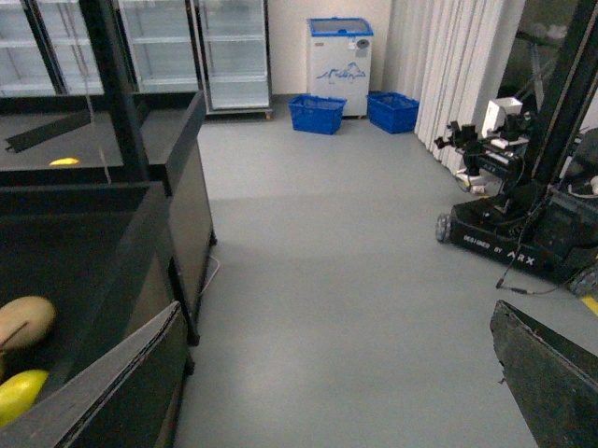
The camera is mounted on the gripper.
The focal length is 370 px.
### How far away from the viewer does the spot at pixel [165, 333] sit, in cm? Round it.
9

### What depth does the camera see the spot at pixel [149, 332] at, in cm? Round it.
8

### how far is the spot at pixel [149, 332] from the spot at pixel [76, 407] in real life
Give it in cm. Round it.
2

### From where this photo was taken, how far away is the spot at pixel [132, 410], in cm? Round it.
7

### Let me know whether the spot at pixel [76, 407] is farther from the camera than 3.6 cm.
Yes.

